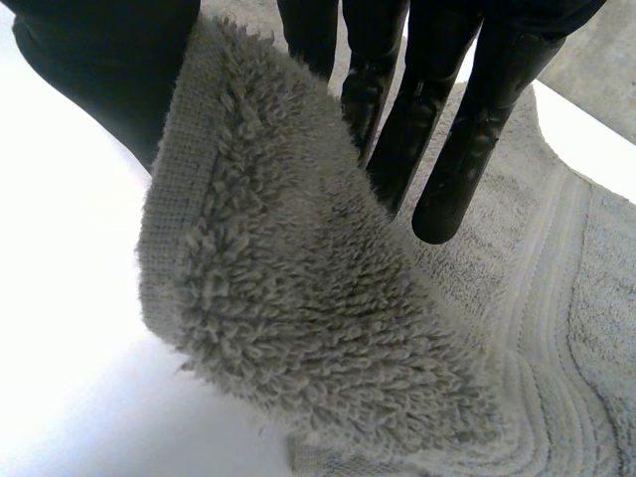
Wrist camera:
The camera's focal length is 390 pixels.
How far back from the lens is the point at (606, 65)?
About 522 mm
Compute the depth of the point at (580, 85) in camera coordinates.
About 548 mm
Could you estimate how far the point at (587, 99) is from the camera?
About 546 mm
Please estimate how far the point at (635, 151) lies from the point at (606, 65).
About 128 mm
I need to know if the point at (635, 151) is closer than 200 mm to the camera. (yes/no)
No
